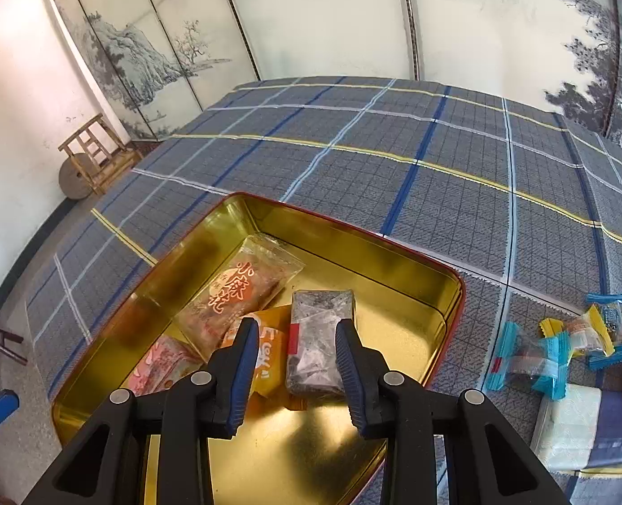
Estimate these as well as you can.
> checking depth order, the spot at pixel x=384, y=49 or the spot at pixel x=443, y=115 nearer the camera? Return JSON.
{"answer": "spot at pixel x=443, y=115"}
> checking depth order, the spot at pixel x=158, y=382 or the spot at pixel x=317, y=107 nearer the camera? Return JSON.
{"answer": "spot at pixel x=158, y=382"}
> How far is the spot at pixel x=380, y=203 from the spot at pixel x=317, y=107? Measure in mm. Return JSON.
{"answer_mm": 242}
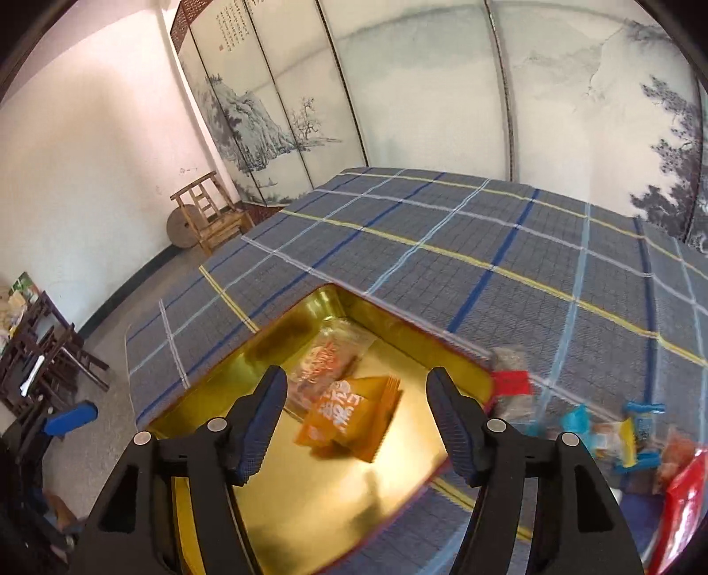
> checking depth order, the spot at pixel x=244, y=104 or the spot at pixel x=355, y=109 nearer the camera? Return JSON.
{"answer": "spot at pixel x=355, y=109"}
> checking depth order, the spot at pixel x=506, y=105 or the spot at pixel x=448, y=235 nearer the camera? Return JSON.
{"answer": "spot at pixel x=448, y=235"}
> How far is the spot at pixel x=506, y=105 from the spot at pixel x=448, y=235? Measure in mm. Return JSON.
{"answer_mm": 415}
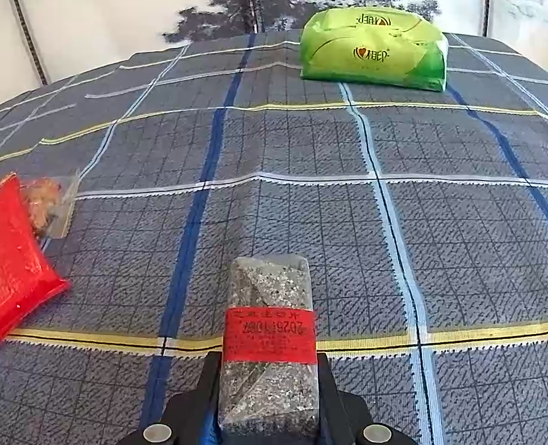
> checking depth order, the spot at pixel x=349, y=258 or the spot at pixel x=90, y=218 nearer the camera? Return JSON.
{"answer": "spot at pixel x=349, y=258"}
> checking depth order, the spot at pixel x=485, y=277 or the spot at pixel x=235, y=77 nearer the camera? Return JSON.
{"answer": "spot at pixel x=485, y=277"}
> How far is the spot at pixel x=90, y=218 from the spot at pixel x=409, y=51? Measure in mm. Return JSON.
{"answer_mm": 282}
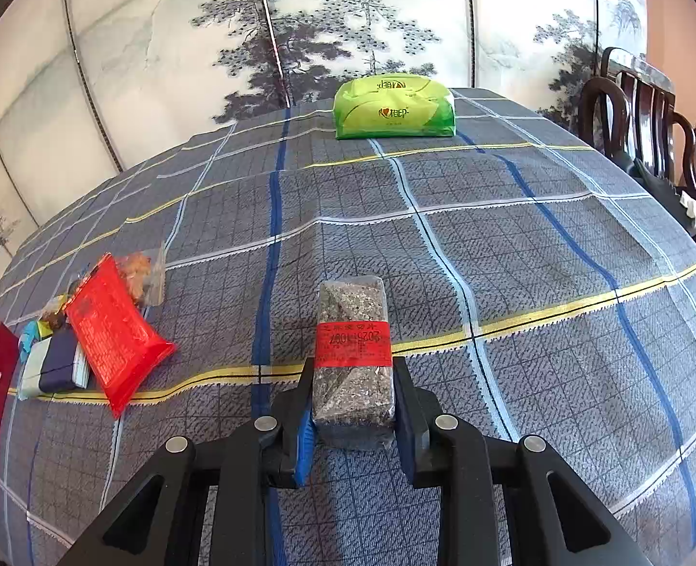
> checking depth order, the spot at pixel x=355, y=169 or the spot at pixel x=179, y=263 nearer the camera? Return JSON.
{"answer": "spot at pixel x=179, y=263"}
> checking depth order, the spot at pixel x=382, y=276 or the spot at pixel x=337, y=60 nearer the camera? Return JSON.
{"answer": "spot at pixel x=382, y=276"}
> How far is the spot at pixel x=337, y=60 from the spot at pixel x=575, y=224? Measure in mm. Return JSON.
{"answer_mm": 602}
